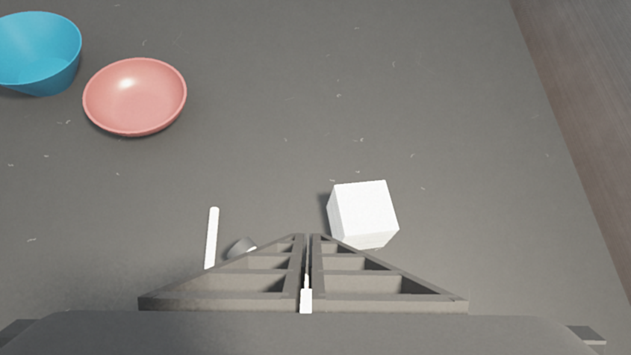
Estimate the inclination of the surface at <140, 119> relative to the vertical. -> About 90°
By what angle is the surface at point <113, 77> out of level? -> About 57°
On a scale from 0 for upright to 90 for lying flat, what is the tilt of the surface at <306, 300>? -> About 74°
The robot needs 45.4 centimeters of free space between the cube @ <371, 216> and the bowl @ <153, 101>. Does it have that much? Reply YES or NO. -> NO
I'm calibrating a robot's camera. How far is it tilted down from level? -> About 61°
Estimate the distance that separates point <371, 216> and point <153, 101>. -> About 32.5 centimeters
